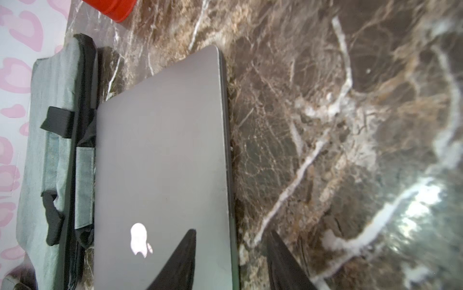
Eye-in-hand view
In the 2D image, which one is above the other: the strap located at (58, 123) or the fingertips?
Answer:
The strap located at (58, 123).
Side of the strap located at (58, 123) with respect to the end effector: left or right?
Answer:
Left.
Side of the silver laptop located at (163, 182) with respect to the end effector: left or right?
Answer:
Left.
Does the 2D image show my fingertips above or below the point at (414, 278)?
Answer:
Above.
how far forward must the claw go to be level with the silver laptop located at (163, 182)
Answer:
Around 5.9 cm.
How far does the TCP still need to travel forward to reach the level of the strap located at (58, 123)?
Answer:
Around 15.4 cm.
